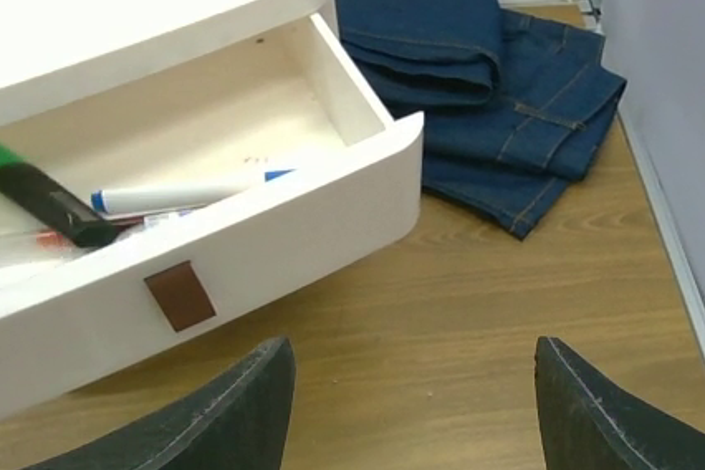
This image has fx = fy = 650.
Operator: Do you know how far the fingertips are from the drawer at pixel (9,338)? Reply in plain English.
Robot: 0.202 m.
